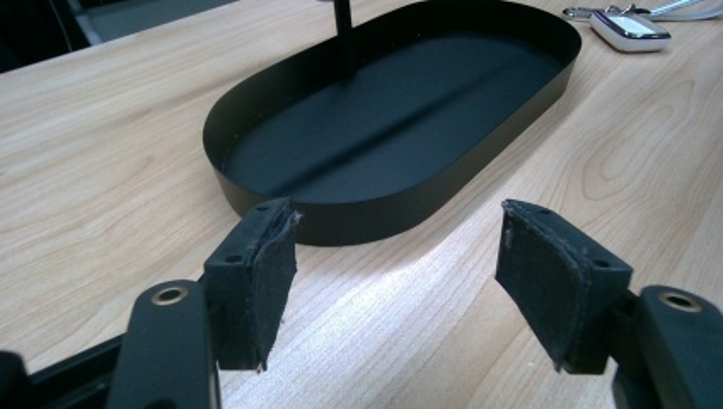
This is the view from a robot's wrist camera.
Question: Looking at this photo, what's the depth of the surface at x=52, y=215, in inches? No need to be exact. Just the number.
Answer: 8

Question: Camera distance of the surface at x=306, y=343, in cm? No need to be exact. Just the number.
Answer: 15

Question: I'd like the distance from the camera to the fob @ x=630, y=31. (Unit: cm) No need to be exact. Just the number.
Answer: 31

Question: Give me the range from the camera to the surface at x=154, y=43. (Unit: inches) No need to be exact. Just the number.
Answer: 15

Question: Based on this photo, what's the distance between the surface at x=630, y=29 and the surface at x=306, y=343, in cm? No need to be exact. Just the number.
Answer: 36

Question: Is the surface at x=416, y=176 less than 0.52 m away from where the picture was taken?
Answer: yes

